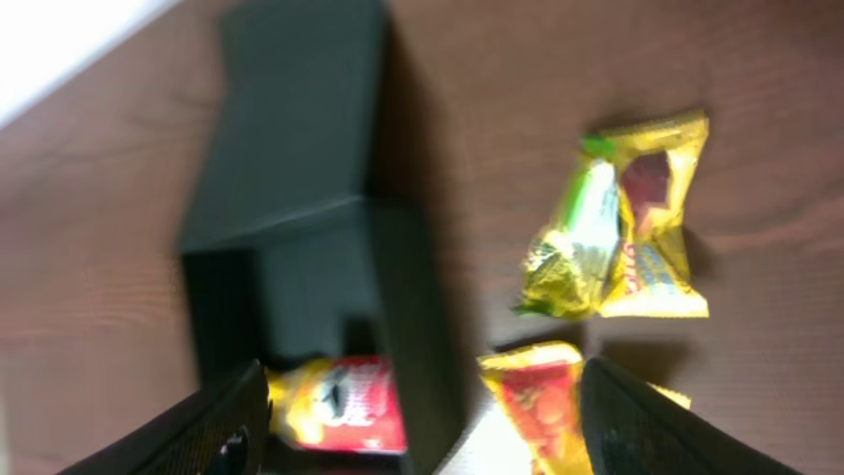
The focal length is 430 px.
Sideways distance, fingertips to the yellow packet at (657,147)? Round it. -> right: 12cm
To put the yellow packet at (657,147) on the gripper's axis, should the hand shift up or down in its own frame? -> up
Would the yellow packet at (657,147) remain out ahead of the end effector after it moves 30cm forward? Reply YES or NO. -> NO
